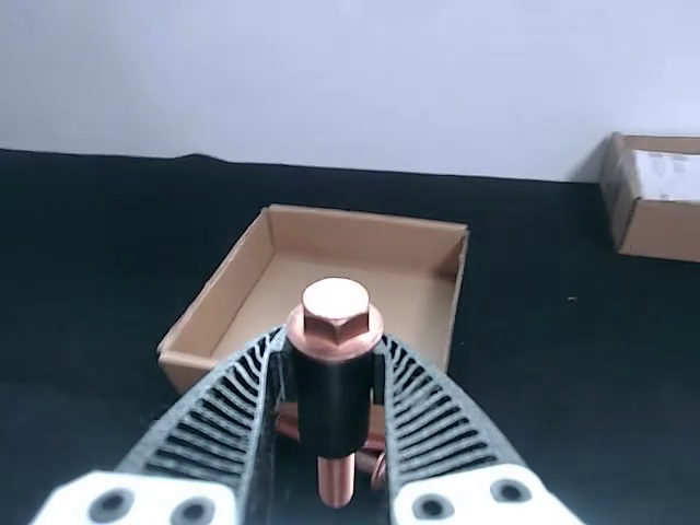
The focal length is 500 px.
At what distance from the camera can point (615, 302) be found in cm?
35.0

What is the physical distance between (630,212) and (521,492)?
1.128ft

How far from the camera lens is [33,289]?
17.05 inches

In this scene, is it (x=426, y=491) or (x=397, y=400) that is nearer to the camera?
(x=426, y=491)

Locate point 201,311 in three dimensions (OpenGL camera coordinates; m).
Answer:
(-0.093, -0.036, -0.324)

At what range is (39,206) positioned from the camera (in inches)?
21.23

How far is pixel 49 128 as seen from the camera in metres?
0.571

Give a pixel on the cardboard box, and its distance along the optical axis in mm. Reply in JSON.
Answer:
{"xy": [219, 307], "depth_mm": 344}

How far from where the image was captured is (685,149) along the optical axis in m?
0.419

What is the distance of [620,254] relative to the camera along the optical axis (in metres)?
0.388

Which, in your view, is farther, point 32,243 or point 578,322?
point 32,243

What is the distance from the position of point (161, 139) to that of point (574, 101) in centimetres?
41.5

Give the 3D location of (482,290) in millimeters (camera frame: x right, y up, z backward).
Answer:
(104, -26, -375)

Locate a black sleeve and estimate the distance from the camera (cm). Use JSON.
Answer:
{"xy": [333, 398], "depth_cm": 12.1}

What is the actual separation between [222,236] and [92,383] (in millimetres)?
174

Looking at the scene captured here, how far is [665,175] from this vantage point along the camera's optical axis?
15.47 inches

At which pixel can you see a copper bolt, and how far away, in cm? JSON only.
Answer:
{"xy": [335, 314], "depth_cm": 11.4}

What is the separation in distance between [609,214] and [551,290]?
0.347ft

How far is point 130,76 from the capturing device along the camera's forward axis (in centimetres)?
50.3

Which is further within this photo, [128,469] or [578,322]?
[578,322]
